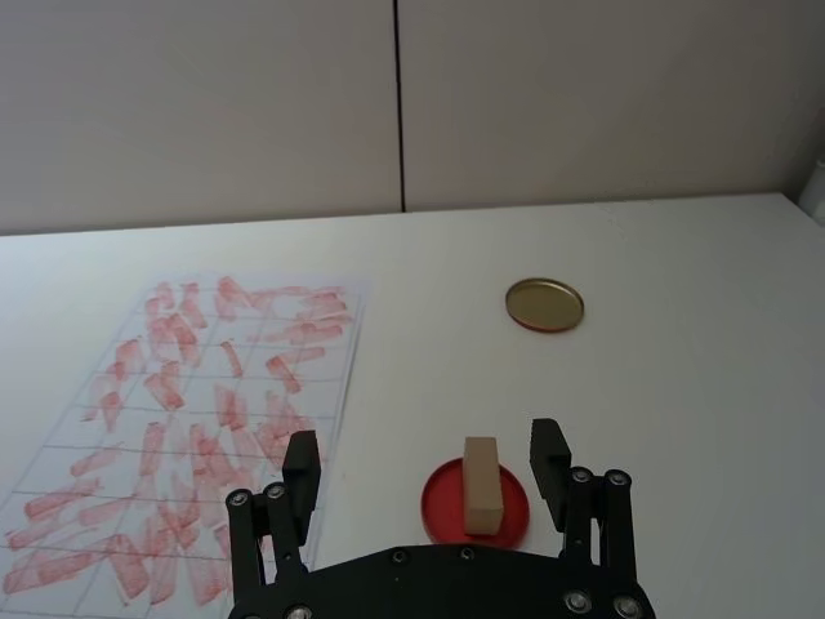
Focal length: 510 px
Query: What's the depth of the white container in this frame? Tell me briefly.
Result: The white container is at a depth of 20.8 inches.
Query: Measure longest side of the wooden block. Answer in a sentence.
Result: The object referred to as the wooden block is roughly 2.1 inches long.
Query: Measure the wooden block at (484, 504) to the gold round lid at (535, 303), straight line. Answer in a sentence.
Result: The real-world distance between the wooden block at (484, 504) and the gold round lid at (535, 303) is approximately 8.3 inches.
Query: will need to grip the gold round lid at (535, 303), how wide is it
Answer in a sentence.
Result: Width-wise, the gold round lid at (535, 303) comes in at 2.6 inches.
